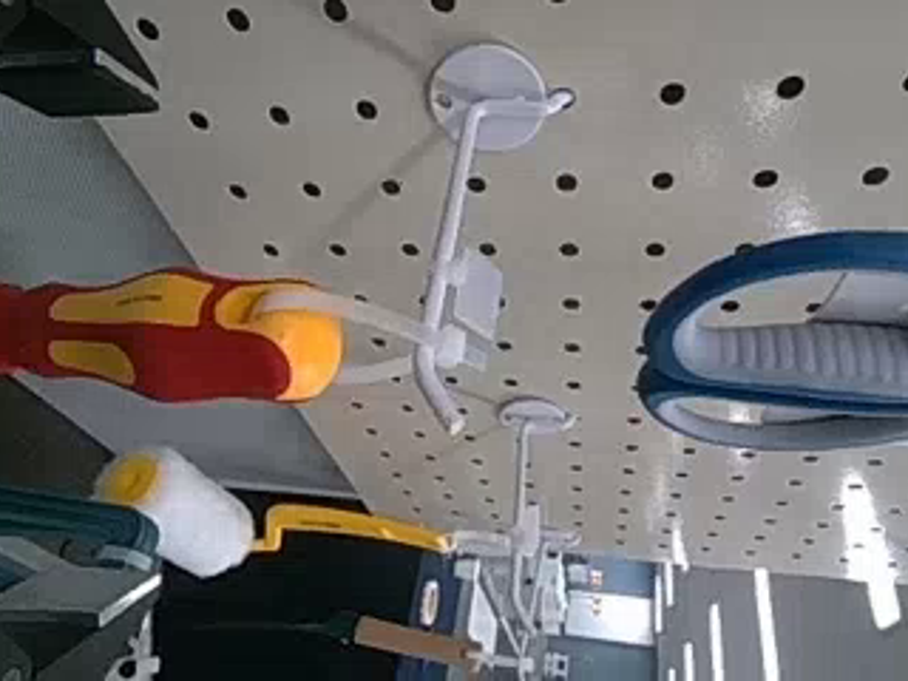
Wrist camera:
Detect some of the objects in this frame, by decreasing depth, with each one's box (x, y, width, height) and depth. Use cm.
1. wooden handled tool: [193, 613, 287, 59]; 43.5 cm
2. white pegboard hook: [499, 397, 77, 239]; 30.9 cm
3. white paint roller: [94, 448, 161, 131]; 29.8 cm
4. white pegboard hook: [411, 45, 162, 389]; 17.0 cm

